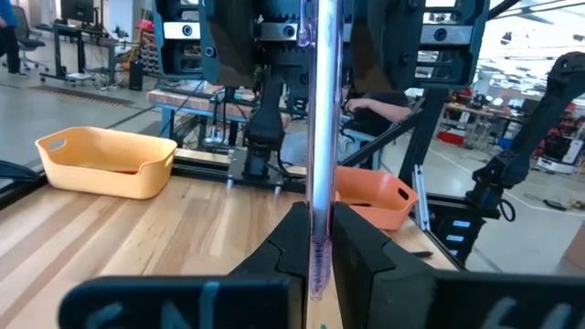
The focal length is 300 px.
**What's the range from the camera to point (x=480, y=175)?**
Approximately 76.8 centimeters

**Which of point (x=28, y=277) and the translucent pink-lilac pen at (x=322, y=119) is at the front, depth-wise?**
The translucent pink-lilac pen at (x=322, y=119)

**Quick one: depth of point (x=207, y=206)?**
Approximately 54.8 centimeters

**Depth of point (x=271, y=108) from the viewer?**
Approximately 61.8 centimeters

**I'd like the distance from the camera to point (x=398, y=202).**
Approximately 64.0 centimeters

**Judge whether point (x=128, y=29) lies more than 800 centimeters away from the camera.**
No

